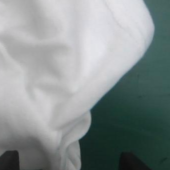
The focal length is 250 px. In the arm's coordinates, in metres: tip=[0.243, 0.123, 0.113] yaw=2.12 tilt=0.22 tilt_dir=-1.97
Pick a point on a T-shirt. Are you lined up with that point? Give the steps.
T-shirt: pixel (36, 81)
Spot straight below the gripper: (71, 158)
Error right in the picture ≈ -0.018 m
Error up in the picture ≈ 0.043 m
Picture right, in the arm's axes = (cos(yaw), sin(yaw)) = (cos(2.12), sin(2.12)) = (-0.522, 0.853)
Picture up, in the arm's axes = (-sin(yaw), cos(yaw)) = (-0.853, -0.522)
Move = error right × picture right + error up × picture up = -0.018 × (-0.522, 0.853) + 0.043 × (-0.853, -0.522) = (-0.027, -0.038) m
Target = tip + move = (0.243, 0.123) + (-0.027, -0.038) = (0.216, 0.085) m
Length of the move = √((-0.027)² + (-0.038)²) = 0.047 m
Lined up (within 0.02 m)? 0.047 ≥ 0.02, so no
